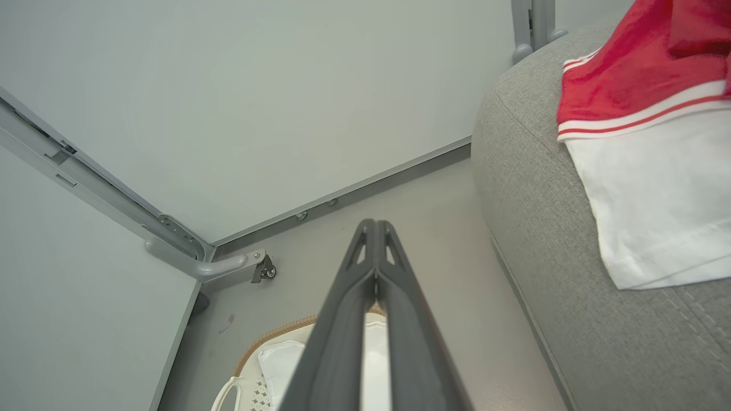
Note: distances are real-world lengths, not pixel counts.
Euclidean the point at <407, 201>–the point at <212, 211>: 54.1 cm
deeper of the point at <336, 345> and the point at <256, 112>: The point at <256, 112>
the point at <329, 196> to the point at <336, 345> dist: 72.5 cm
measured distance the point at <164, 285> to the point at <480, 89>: 86.6 cm
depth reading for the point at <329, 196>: 77.7 cm
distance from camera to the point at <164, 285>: 66.6 cm
